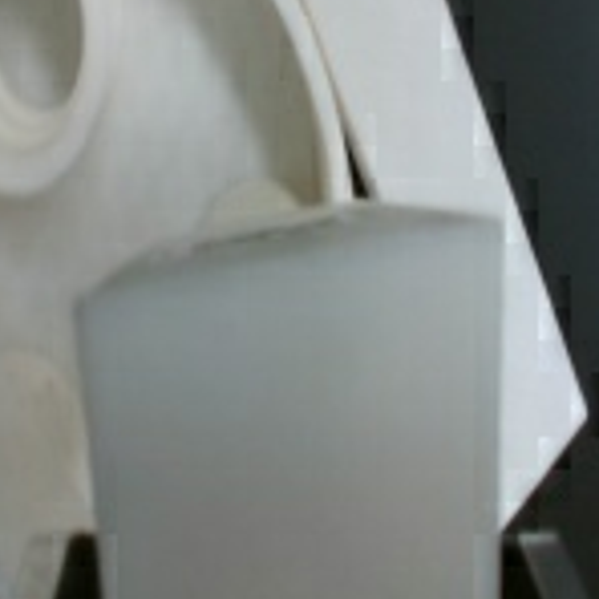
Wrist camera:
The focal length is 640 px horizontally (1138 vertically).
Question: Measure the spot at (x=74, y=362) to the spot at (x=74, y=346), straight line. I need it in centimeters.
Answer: I'd say 0.2 centimeters.

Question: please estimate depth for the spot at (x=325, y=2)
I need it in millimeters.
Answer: Estimated at 110 millimeters.

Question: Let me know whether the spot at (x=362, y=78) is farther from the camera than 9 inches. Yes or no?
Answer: No.

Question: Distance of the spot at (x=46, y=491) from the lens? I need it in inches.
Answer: Close to 4.5 inches.

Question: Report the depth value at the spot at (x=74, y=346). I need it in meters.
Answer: I'd estimate 0.137 meters.

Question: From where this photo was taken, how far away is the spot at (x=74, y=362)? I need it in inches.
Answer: Close to 5.4 inches.

